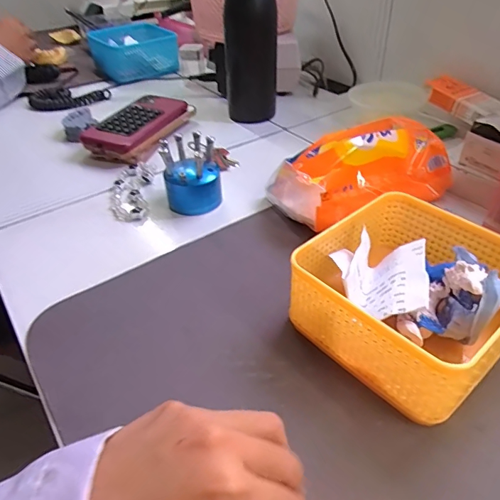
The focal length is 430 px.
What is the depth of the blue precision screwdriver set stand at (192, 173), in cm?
45.5
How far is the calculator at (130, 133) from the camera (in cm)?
58.8
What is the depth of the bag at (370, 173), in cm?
43.7
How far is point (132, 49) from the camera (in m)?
0.78
